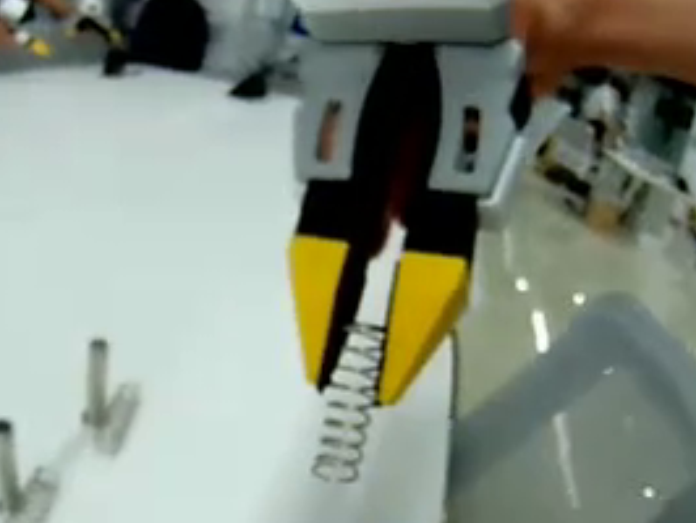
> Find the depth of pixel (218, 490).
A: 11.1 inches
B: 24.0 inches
A: 11.1 inches
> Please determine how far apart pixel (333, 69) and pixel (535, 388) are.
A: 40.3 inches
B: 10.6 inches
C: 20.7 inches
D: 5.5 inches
B: 10.6 inches
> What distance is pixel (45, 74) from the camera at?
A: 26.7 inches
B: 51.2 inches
B: 51.2 inches
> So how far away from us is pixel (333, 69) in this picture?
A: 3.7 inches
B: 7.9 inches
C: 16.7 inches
B: 7.9 inches
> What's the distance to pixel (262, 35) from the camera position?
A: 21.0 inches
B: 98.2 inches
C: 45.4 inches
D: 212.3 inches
B: 98.2 inches
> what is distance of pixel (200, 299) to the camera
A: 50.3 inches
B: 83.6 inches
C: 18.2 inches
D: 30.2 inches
C: 18.2 inches
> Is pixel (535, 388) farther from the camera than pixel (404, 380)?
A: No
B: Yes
B: Yes
